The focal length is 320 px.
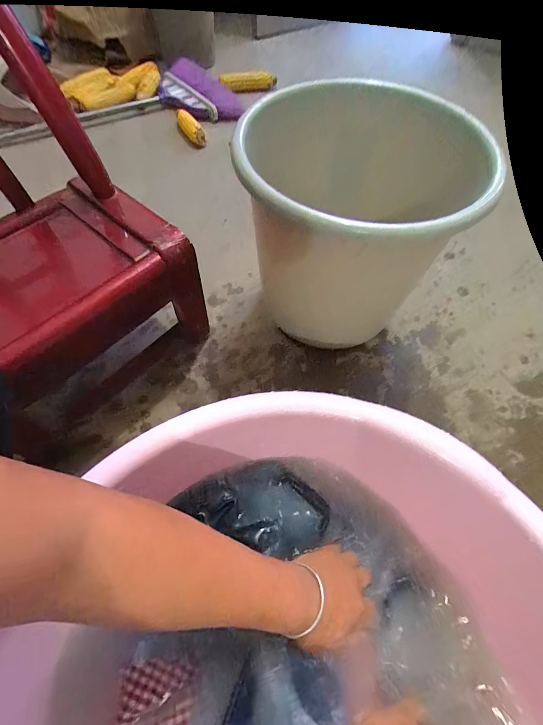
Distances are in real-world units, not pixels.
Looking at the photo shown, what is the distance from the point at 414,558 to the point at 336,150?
708 mm

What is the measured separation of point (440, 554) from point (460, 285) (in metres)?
0.577

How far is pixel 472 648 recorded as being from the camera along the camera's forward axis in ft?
1.206

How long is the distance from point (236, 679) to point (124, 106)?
155.4 cm

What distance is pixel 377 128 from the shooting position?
0.636m

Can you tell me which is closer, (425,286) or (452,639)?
(452,639)

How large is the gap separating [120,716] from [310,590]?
0.219 meters

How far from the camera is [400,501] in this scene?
17.61 inches

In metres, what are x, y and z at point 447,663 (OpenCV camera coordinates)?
(0.195, 0.332, 0.358)

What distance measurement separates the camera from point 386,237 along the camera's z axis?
0.357 metres

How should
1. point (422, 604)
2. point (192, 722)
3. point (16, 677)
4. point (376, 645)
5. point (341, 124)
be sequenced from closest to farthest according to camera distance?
point (16, 677) → point (192, 722) → point (376, 645) → point (422, 604) → point (341, 124)

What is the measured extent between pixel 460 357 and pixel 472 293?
18.3cm

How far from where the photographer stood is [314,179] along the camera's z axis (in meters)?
0.674

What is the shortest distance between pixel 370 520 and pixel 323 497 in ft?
0.241

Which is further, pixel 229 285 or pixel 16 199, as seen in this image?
pixel 229 285

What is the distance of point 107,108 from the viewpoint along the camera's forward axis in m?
1.078

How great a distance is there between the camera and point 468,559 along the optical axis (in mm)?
397

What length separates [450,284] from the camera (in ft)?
2.437

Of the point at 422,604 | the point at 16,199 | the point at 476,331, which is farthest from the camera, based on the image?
the point at 476,331

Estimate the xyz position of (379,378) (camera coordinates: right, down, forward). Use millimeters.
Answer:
(209, 31, 625)

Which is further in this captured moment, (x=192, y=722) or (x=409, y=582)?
(x=409, y=582)

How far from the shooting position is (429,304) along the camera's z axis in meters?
0.704

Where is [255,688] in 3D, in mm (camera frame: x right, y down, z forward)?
(-16, 323, 322)
